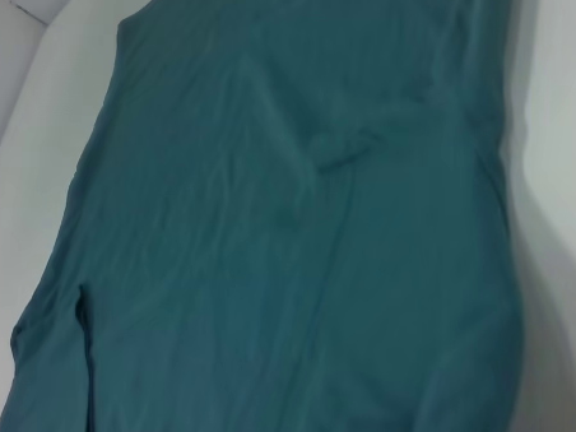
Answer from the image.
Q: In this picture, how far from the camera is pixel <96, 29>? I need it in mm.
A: 1032 mm.
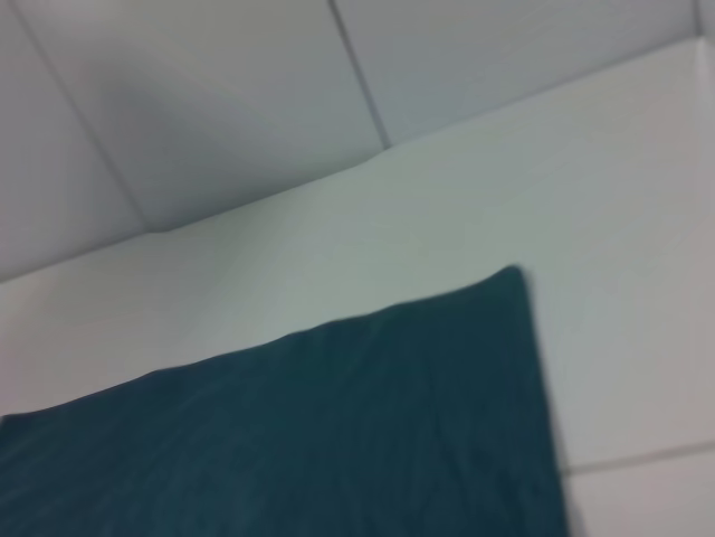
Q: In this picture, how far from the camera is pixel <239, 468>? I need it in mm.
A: 479 mm.
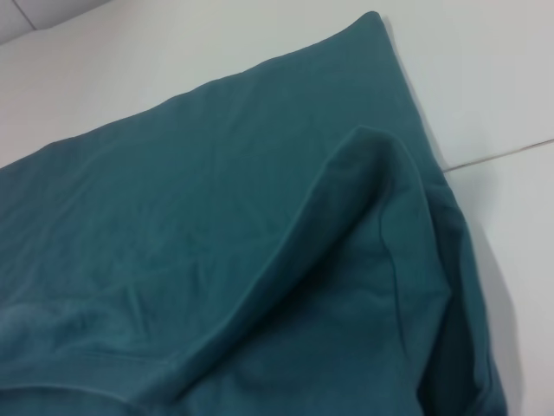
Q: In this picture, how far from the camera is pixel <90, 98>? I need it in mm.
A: 613 mm.
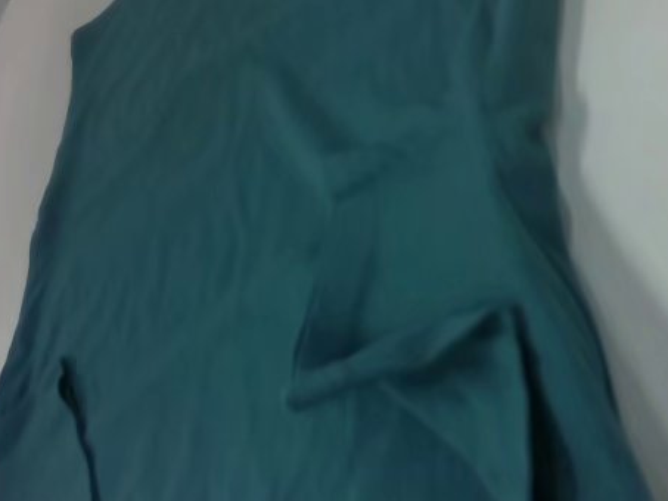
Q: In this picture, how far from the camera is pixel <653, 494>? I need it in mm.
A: 245 mm.
